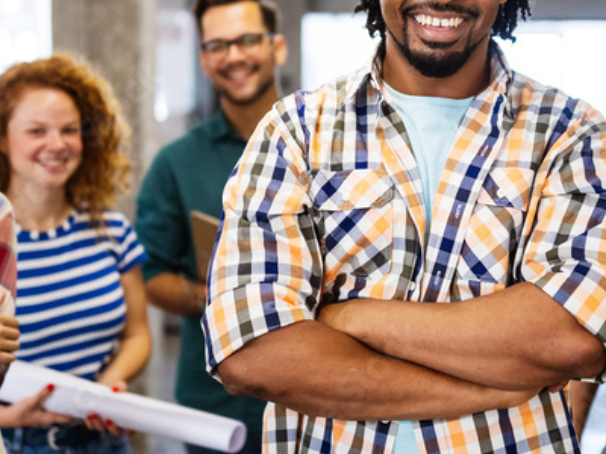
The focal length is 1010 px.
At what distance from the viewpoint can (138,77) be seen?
5.30 meters

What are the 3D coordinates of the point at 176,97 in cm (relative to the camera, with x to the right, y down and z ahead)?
(-122, -127, 1003)

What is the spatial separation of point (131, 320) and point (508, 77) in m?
1.31

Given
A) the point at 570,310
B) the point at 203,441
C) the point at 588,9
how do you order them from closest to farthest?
the point at 570,310, the point at 203,441, the point at 588,9

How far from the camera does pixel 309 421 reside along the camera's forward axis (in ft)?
5.43

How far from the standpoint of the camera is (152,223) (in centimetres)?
287

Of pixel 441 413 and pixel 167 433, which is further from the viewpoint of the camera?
pixel 167 433

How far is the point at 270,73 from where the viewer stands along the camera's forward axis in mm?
2865

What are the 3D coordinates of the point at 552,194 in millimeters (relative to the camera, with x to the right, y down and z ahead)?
(395, -52, 1571)

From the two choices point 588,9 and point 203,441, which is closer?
point 203,441

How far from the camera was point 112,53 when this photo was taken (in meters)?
5.31

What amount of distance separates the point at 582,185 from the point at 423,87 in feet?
1.06

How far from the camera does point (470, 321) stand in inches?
58.2

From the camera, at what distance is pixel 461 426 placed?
154 centimetres

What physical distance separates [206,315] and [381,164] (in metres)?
0.36

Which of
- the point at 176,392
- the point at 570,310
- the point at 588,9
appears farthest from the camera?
the point at 588,9

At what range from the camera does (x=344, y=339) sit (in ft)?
4.97

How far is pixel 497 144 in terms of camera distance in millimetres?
1616

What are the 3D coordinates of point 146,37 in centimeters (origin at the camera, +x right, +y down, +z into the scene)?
(-82, -101, 544)

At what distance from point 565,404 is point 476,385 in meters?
0.20

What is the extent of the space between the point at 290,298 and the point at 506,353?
0.33 m

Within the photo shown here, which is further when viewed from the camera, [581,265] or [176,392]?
[176,392]

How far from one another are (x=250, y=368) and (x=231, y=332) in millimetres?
61
